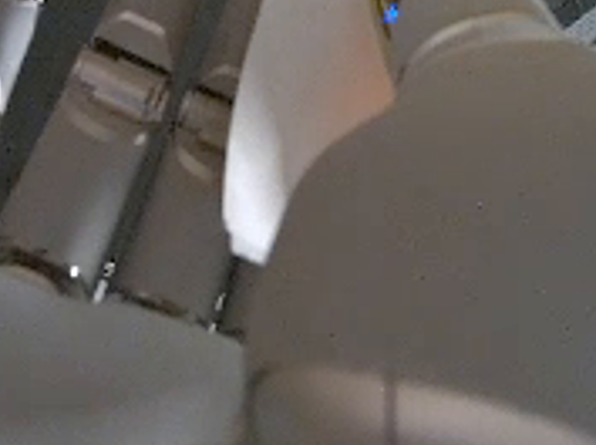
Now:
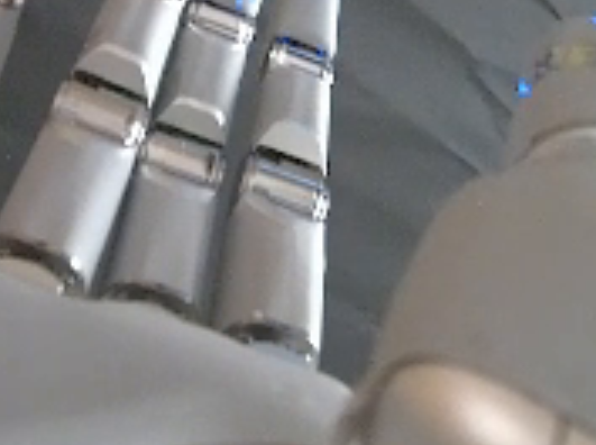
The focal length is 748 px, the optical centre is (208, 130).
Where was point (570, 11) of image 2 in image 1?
out of view
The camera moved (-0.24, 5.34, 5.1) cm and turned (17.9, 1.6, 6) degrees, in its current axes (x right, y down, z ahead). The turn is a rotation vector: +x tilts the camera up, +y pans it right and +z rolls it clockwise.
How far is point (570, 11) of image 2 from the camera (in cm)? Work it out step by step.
Match in image 1: out of view, so can't triangulate
Depth by eye ~ 74.2 cm
